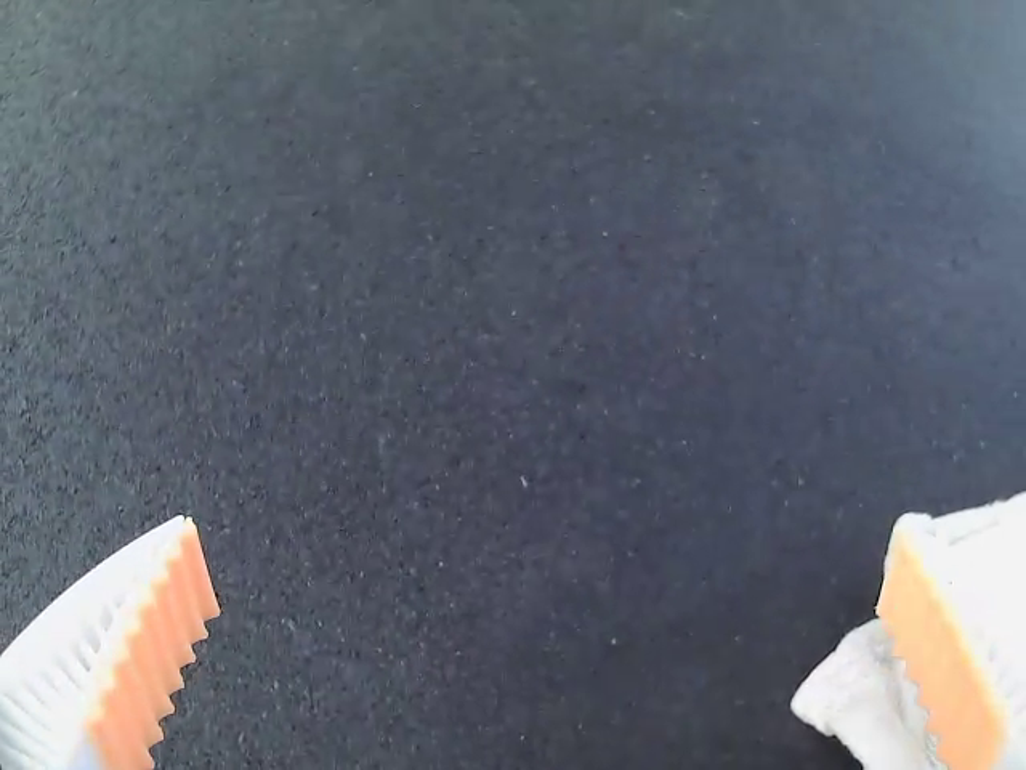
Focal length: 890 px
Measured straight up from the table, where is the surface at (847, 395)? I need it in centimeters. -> 0.0 centimetres
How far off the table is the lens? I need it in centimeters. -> 20.8 centimetres
